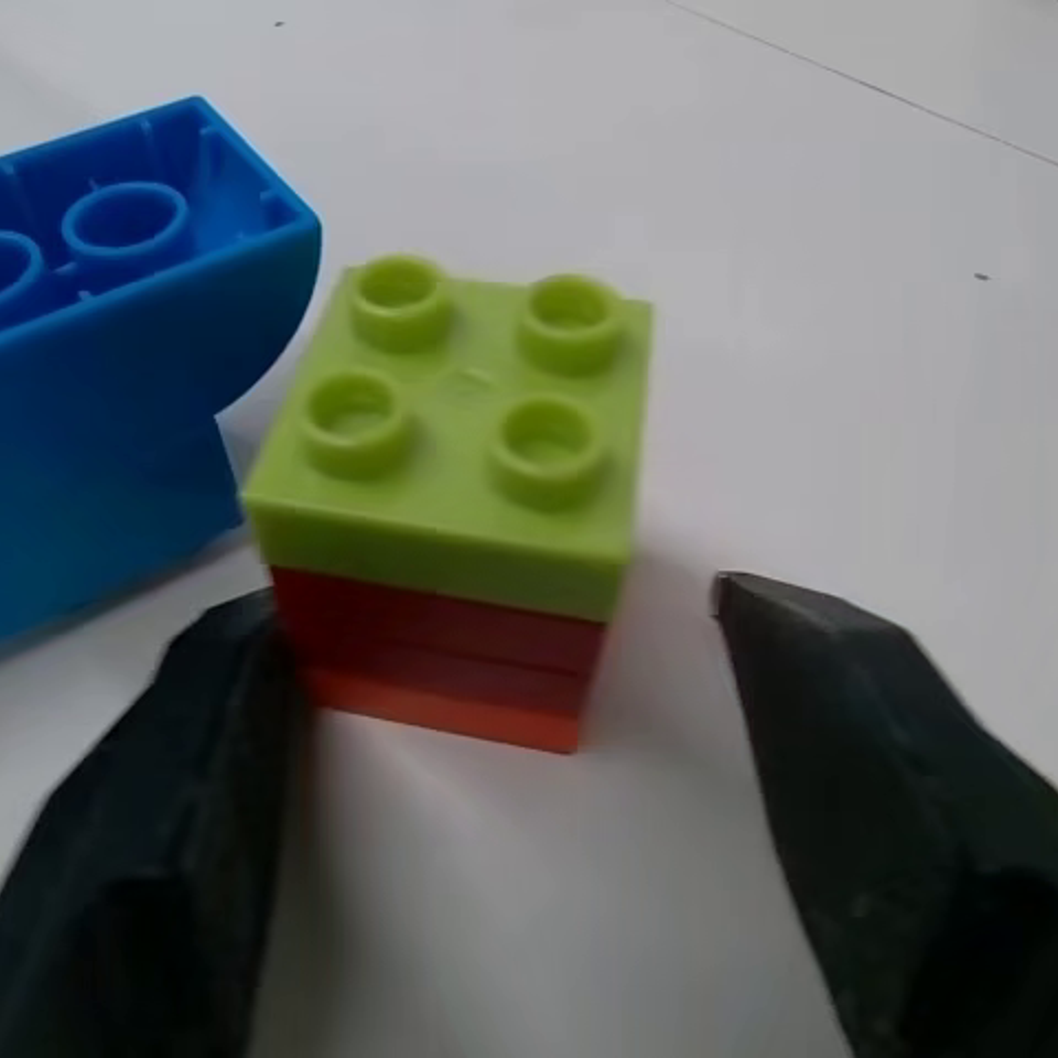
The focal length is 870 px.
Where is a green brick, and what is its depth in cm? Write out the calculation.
Location: (461, 430)
Endpoints: (290, 398), (638, 457)
Size in pixels = √((638 − 290)² + (457 − 398)²) = 353 px
Actual size ≈ 3.1 cm
Distance from the camera = focal length × actual size / size in pixels = 870 × 3.1 / 353 = 7.6 cm
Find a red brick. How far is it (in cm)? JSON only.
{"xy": [439, 642], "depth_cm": 8.3}
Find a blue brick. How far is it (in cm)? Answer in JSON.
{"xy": [18, 439], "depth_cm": 8.4}
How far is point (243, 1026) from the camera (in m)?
0.072
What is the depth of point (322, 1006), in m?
0.082
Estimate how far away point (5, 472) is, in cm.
8.6
